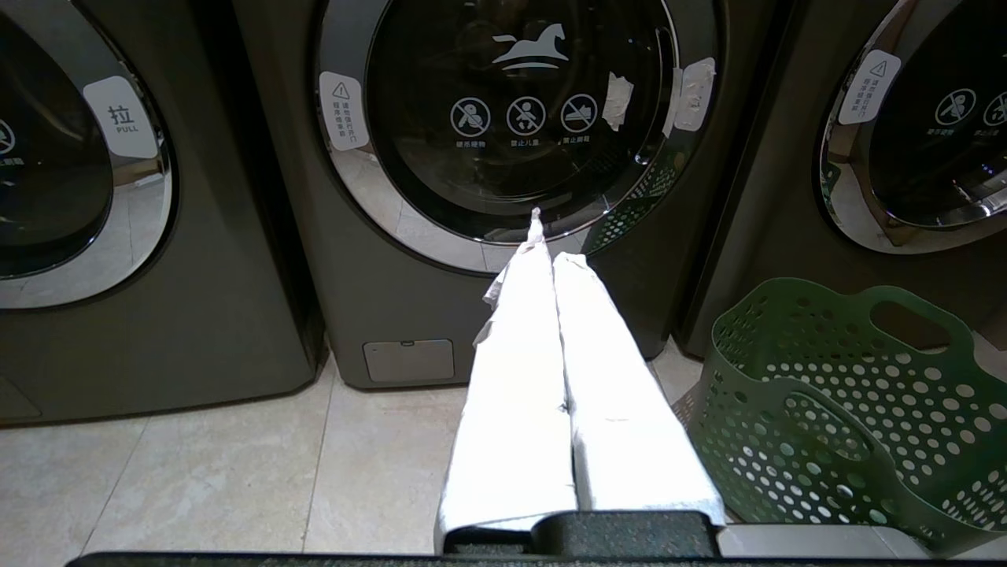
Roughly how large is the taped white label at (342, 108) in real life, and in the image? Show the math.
Physical size ~ 9.1 cm
Endpoints: (337, 74), (349, 148)
Size in the image = sqrt((349 - 337)**2 + (148 - 74)**2) = 75 px
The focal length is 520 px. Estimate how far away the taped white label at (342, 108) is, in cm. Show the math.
Depth = focal length * physical size / size in the image = 520 * 9.1 / 75 = 63.1 cm
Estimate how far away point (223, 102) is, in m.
0.634
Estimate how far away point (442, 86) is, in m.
0.647
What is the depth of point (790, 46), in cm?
69.2
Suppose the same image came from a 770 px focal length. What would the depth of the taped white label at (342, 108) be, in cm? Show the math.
Depth = focal length * physical size / size in the image = 770 * 9.1 / 75 = 93.4 cm
